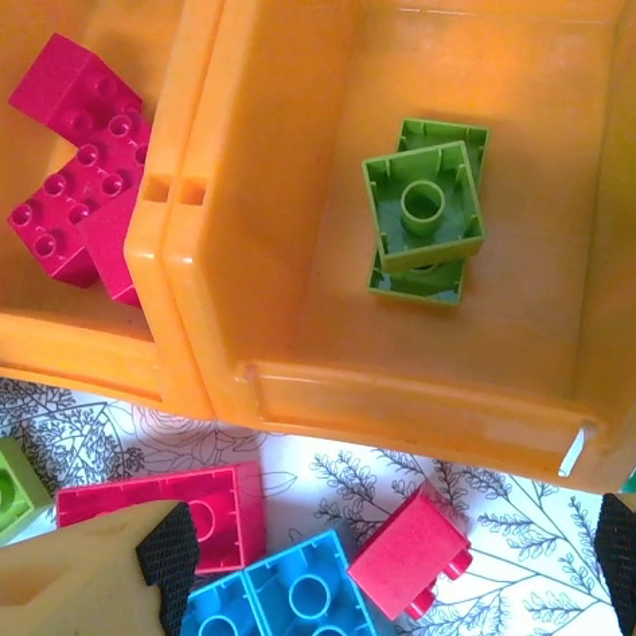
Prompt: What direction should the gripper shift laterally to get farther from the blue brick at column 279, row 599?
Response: right

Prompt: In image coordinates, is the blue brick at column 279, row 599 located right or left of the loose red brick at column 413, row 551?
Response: left

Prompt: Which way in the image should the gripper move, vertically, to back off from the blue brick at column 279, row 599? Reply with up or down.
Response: up

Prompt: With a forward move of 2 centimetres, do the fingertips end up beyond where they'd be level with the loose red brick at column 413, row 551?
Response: No

